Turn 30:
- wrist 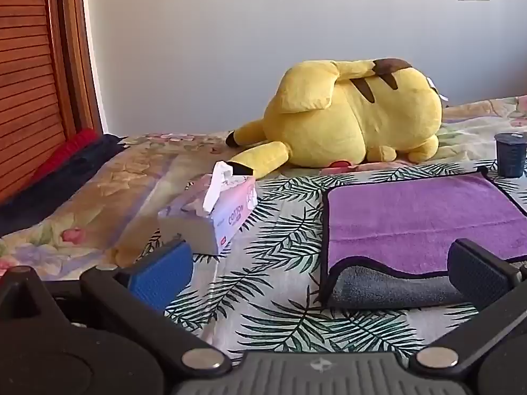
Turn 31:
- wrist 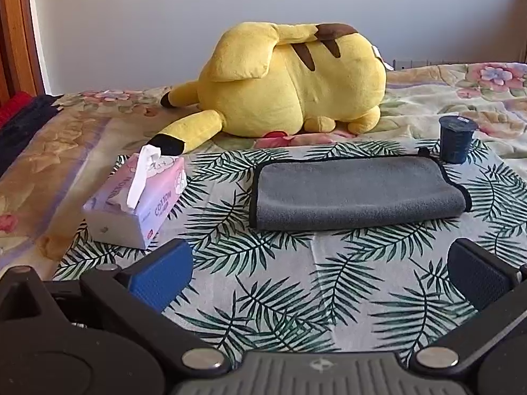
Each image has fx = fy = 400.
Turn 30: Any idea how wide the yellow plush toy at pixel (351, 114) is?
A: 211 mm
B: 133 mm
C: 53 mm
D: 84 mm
A: 211 mm
